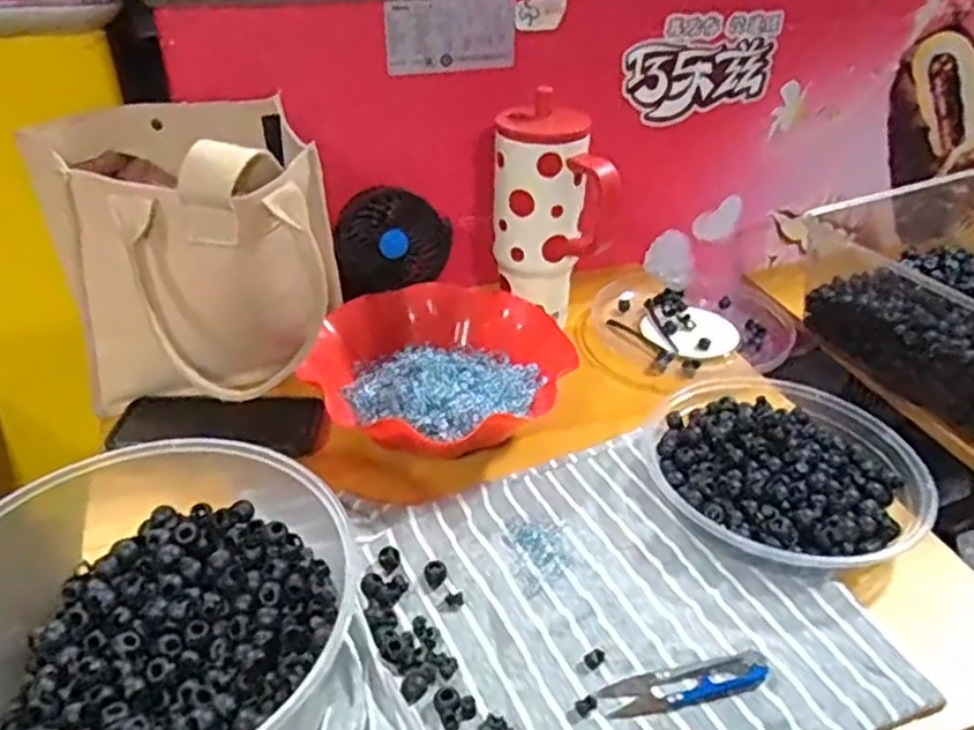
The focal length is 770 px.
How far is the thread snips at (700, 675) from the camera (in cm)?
46.0
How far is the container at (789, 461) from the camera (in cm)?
59.0
